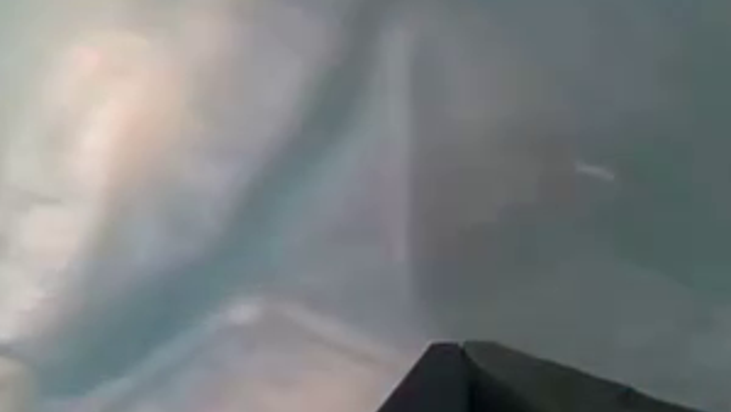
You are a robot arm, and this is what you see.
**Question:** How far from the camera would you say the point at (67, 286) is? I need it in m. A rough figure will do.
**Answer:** roughly 0.31 m

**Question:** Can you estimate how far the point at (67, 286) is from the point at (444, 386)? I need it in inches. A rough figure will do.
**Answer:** roughly 10 in

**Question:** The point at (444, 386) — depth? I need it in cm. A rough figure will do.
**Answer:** roughly 9 cm

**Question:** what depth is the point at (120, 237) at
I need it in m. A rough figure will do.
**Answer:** roughly 0.30 m

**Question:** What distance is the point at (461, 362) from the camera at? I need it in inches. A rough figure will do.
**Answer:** roughly 4 in

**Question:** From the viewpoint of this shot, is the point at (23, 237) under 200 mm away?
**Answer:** nope

